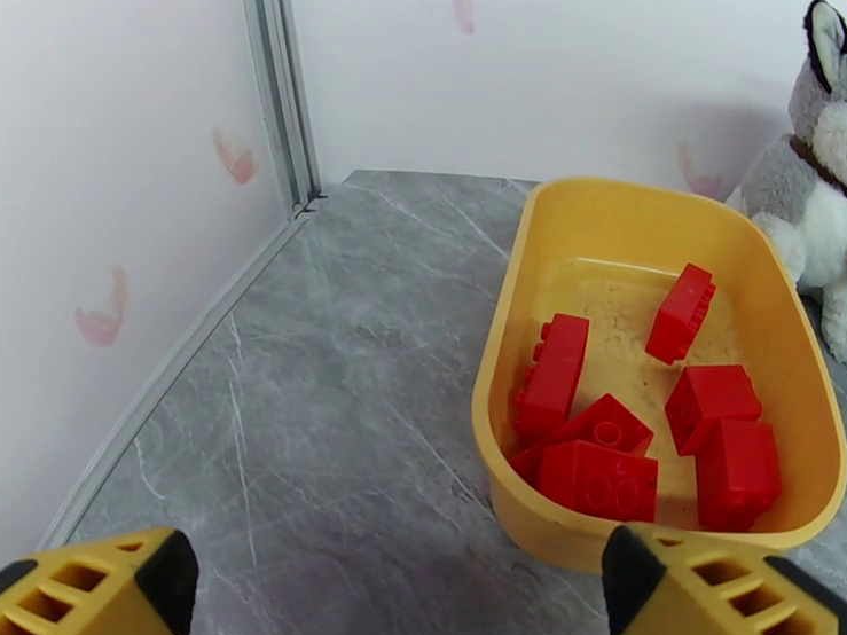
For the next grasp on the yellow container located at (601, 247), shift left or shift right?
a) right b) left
a
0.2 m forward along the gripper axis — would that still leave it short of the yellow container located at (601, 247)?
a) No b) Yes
b
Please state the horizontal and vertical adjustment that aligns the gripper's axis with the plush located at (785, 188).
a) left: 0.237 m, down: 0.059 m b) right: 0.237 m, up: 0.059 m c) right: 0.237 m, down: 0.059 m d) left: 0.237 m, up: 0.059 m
b
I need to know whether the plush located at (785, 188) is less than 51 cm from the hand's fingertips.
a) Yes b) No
a
